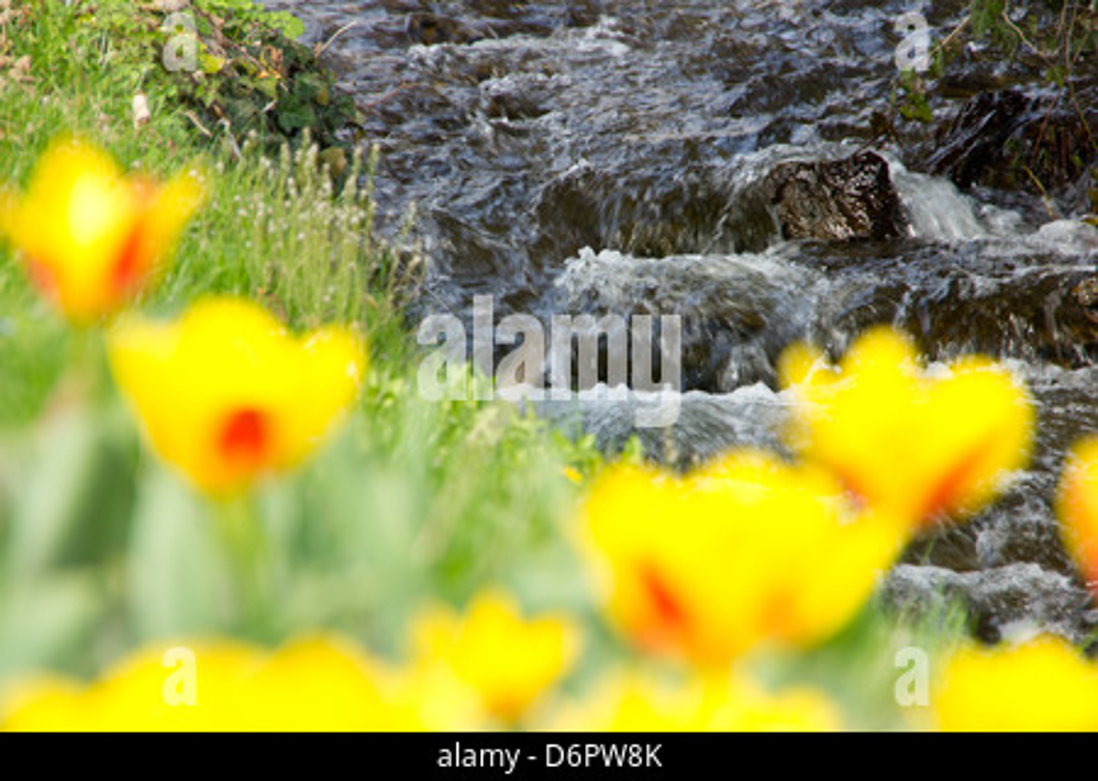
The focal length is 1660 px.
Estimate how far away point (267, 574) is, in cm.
47.7
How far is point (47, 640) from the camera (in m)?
0.462
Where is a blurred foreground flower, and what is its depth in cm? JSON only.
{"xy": [733, 557], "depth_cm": 45.6}
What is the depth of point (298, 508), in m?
0.489
